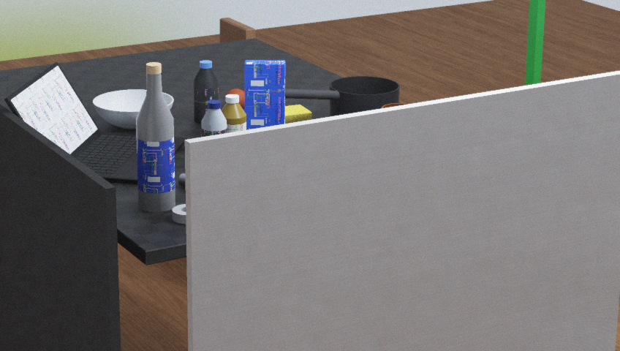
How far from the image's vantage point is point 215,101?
3.389 metres

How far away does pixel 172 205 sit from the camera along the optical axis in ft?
10.357

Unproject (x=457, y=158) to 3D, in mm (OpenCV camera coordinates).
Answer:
(284, -33, 2971)

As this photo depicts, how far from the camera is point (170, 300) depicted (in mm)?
4956

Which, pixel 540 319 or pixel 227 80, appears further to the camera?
pixel 227 80

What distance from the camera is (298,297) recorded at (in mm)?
2872

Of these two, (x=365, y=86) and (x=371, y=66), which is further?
(x=371, y=66)

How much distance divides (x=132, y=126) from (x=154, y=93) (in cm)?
58.0

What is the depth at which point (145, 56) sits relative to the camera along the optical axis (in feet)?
14.230

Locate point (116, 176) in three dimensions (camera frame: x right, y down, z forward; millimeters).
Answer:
(-416, 2, 3311)

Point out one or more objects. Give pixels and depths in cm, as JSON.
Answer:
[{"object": "box", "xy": [265, 93], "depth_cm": 352.0}, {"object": "pot", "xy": [353, 94], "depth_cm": 364.3}]

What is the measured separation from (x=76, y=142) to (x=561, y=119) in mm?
1109

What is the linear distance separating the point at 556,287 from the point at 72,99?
119.6cm

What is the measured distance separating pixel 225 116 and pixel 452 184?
660 mm

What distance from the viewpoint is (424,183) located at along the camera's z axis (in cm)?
294.7

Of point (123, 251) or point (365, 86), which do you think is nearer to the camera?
point (365, 86)

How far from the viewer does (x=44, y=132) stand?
3.370 meters

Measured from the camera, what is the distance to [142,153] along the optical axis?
10.196 feet
